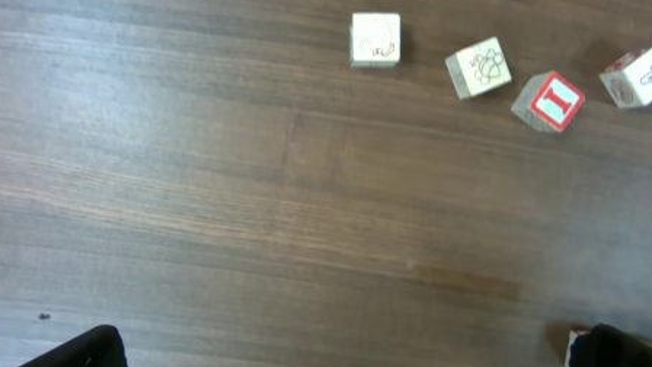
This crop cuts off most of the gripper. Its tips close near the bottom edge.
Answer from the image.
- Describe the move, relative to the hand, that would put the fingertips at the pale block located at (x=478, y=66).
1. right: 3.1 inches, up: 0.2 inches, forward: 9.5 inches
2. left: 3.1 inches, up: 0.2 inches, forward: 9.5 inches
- 1
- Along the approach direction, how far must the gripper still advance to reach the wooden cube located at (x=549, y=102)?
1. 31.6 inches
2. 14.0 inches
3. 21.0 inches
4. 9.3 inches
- 4
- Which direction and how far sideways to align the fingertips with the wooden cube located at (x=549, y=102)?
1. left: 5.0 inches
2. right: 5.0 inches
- 2
